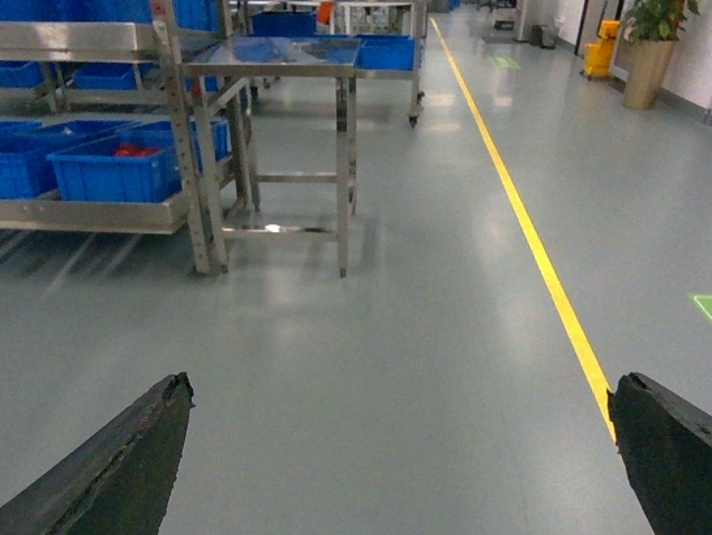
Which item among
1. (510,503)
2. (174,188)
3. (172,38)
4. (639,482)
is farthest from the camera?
(174,188)

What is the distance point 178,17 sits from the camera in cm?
187.3

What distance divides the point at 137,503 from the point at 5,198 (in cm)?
208.8

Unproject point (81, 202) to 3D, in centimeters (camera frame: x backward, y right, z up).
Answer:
(-173.7, -91.9, 21.7)

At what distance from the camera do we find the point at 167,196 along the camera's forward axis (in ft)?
6.11

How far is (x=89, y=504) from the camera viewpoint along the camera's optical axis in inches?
2.58

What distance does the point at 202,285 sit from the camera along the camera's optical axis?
1.99 metres

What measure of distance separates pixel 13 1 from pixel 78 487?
2.14 m

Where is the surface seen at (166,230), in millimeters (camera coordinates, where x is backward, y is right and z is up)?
(-1761, -641, 126)

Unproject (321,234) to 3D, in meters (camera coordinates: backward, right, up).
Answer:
(-1.950, -0.128, 0.124)

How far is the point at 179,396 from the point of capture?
92 mm

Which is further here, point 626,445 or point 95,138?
point 95,138

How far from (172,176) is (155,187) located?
0.430ft

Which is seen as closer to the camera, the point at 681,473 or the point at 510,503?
the point at 681,473

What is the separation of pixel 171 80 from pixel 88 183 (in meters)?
0.46

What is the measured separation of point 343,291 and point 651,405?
73.79 inches

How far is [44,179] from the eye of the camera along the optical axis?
72.99 inches

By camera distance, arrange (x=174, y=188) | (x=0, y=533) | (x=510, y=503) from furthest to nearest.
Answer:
(x=174, y=188) → (x=510, y=503) → (x=0, y=533)

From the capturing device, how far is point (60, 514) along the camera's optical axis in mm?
63

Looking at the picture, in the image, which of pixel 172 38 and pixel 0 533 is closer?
pixel 0 533

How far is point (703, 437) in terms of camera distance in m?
0.08

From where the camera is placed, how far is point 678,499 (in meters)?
0.08

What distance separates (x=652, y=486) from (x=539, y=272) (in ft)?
6.97
